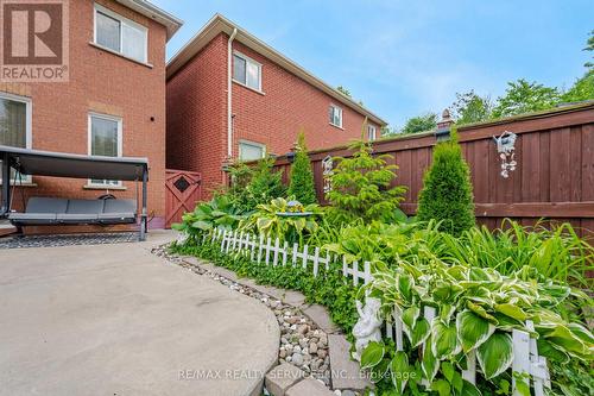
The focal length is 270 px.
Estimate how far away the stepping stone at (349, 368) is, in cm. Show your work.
Edges: (342, 334), (347, 389)
True span ≈ 31.8 cm
Apparent span = √((347 − 342)² + (389 − 334)²) = 55 px
Depth = focal length × true span ÷ apparent span = 270 × 31.8 ÷ 55 = 156.1 cm
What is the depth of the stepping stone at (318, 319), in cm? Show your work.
Edges: (305, 305), (333, 333)
True span ≈ 32.1 cm
Apparent span = √((333 − 305)² + (333 − 305)²) = 40 px
Depth = focal length × true span ÷ apparent span = 270 × 32.1 ÷ 40 = 216.7 cm
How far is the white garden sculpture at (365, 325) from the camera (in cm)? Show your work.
Edges: (365, 297), (360, 359)
True span ≈ 35.7 cm
Apparent span = √((365 − 360)² + (359 − 297)²) = 62 px
Depth = focal length × true span ÷ apparent span = 270 × 35.7 ÷ 62 = 155.5 cm
